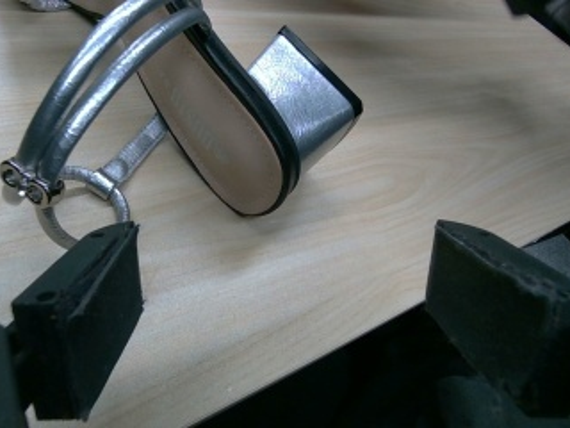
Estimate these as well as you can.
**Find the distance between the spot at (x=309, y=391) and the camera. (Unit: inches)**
Approximately 5.5in.

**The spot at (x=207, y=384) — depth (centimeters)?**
Approximately 12.7cm.

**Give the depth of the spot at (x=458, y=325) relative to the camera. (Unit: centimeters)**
Approximately 8.7cm.

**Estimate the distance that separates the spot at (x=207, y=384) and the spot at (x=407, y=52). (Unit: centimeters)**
Approximately 30.5cm.

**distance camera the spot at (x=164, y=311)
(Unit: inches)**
Approximately 5.3in.

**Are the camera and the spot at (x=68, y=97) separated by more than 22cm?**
Nope.

